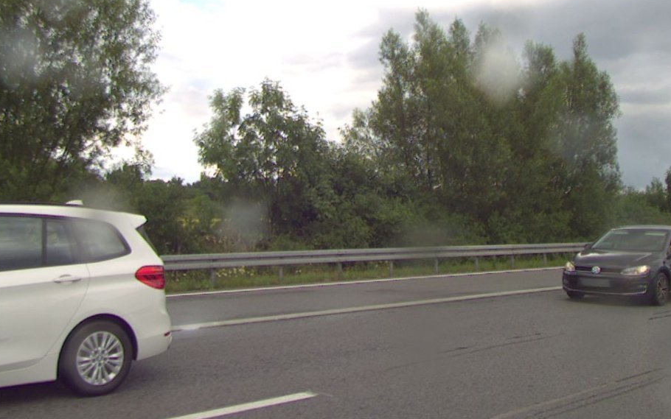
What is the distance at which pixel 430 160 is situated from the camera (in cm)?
2911

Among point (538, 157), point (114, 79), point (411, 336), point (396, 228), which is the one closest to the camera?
point (411, 336)

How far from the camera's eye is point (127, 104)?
1690 cm

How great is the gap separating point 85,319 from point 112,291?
323mm

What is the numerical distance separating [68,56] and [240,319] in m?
8.17

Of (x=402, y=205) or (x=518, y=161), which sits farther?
(x=518, y=161)

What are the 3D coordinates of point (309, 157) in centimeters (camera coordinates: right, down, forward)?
(-85, -159, 2355)

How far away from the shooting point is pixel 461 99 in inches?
1060

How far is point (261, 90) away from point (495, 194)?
1042cm

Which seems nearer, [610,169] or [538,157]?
[538,157]

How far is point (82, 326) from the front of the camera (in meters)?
5.92

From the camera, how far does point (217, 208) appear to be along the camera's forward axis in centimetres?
2396

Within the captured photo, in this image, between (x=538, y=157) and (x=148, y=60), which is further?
(x=538, y=157)

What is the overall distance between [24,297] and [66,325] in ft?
1.36

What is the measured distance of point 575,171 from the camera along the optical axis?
3236cm

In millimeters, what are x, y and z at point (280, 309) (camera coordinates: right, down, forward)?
(-894, 1552, 11692)

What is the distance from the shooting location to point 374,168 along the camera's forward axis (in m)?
27.1

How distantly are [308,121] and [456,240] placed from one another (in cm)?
649

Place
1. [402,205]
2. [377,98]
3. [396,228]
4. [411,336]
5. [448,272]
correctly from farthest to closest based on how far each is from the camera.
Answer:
[377,98] → [402,205] → [396,228] → [448,272] → [411,336]

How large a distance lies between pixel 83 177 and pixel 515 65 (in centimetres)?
1902

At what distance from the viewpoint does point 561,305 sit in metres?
13.0

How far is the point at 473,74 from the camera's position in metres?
29.2

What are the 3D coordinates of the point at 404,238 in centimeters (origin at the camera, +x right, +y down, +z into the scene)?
(218, 90, 2378)
